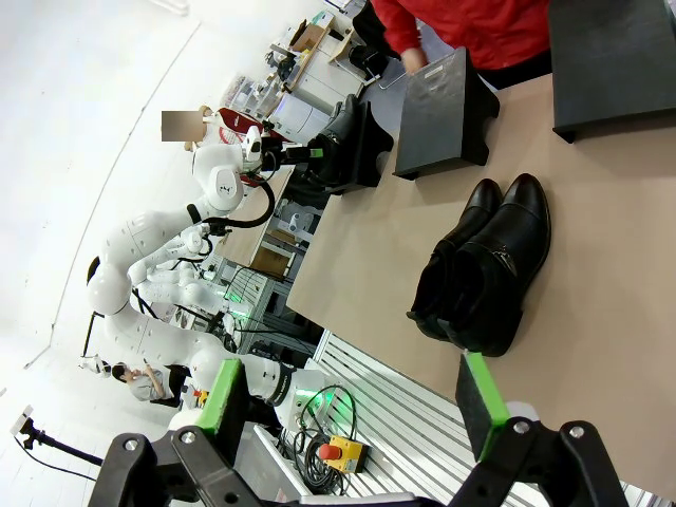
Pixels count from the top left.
**Question:** The point at 93,126 farther than the point at 519,364 by, in feet?
**Answer:** 11.0ft

**Question:** So which is further, the point at 359,324 or the point at 617,93?
**Answer:** The point at 359,324

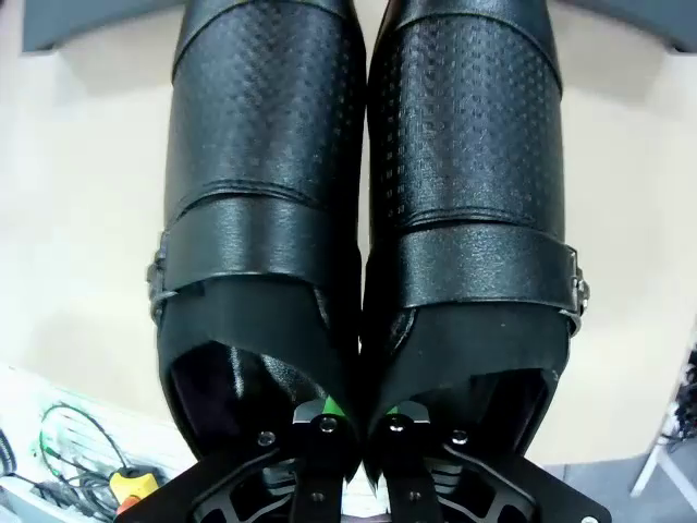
**Question:** So which is further, the point at 38,465 or the point at 100,198?
**Answer:** The point at 38,465

